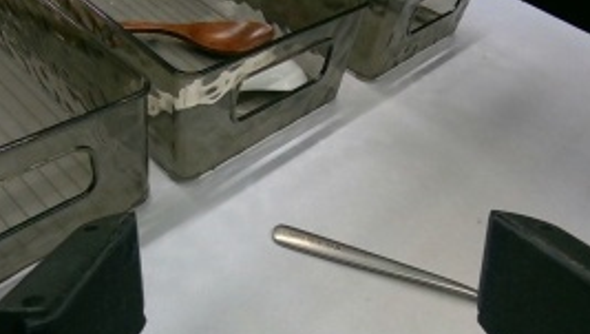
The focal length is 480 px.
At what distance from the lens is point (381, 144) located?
13.32 inches

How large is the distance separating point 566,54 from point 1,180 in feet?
1.660

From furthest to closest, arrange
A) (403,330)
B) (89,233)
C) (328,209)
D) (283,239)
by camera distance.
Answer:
(328,209)
(283,239)
(403,330)
(89,233)

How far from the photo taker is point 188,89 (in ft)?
0.760

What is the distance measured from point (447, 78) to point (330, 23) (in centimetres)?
17.0

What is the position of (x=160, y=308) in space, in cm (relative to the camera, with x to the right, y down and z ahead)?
(-6.4, 6.7, 22.1)

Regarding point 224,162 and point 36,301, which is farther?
point 224,162

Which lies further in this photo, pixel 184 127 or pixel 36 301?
pixel 184 127

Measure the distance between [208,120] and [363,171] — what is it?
4.39 inches

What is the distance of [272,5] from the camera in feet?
1.235

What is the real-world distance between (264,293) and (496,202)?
0.570ft

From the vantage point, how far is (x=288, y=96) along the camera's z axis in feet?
1.003

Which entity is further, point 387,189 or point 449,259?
point 387,189

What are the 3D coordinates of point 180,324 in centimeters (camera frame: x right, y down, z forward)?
(-5.4, 7.4, 21.8)

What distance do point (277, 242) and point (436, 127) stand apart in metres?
0.171

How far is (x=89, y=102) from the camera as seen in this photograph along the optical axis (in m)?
0.270

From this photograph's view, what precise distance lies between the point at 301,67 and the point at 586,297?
301 millimetres

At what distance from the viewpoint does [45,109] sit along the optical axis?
0.969ft

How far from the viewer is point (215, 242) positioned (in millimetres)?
254

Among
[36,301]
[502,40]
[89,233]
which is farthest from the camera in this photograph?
[502,40]

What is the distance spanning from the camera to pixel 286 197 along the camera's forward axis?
287mm

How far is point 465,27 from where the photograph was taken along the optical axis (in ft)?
1.604

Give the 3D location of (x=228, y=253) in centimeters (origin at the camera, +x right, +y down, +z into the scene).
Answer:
(-3.5, 4.6, 25.1)
